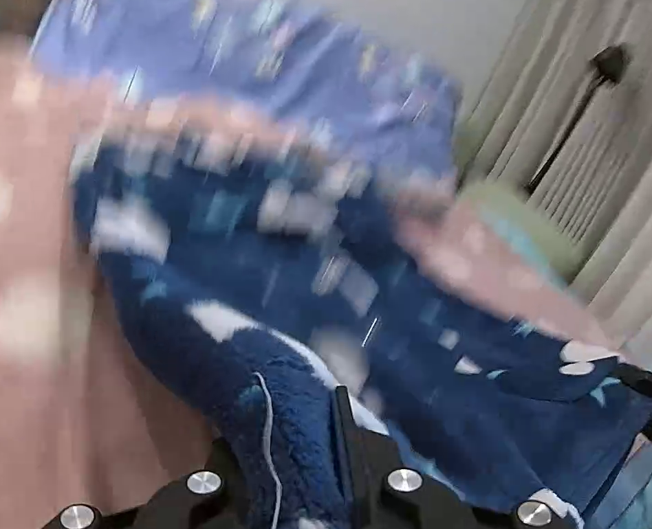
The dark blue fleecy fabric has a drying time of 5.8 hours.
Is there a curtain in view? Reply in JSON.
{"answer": "yes"}
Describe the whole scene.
A dark blue fleecy item with white and light blue patterns is spread over pink bedding, with black gripper parts at the bottom of the view. Behind it are a periwinkle patterned fabric, a pale wall and light grey curtains. The image is tilted and blurred by motion.
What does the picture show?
A blurry view of a gripper holding a dark blue, fuzzy patterned fabric item over a pink bed.
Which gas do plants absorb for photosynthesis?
Carbon dioxide
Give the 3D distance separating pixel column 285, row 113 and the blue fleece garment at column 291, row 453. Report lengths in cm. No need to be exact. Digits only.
127
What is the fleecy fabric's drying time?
5.8 hours
